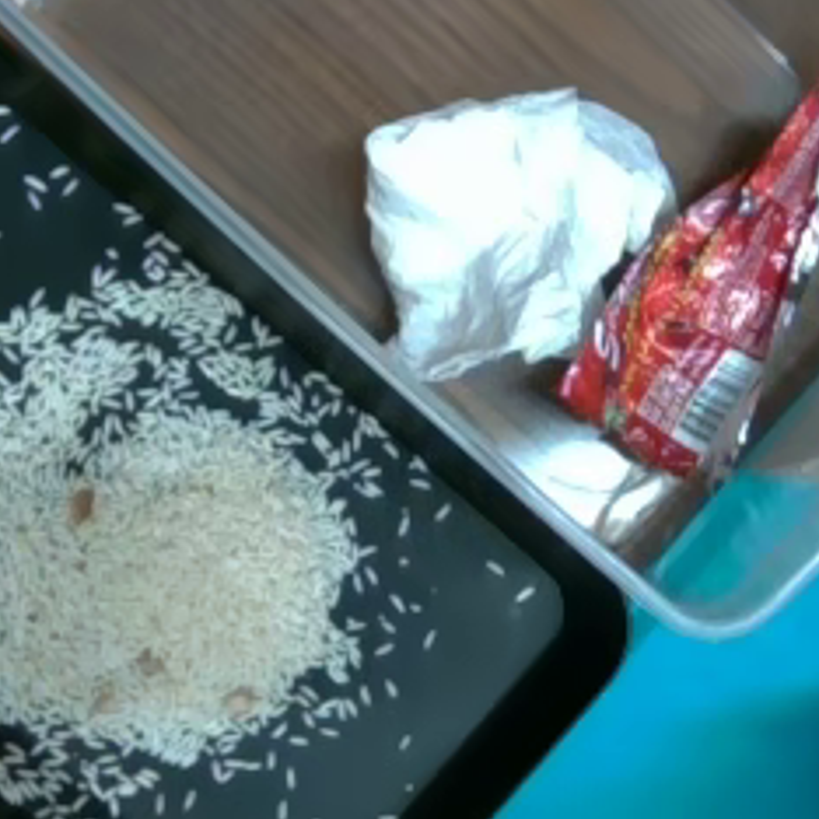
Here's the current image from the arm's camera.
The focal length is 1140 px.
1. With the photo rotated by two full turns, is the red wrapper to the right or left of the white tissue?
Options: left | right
right
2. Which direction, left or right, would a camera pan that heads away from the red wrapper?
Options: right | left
left
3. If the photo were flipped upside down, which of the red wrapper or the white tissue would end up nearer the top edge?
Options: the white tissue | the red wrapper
the red wrapper
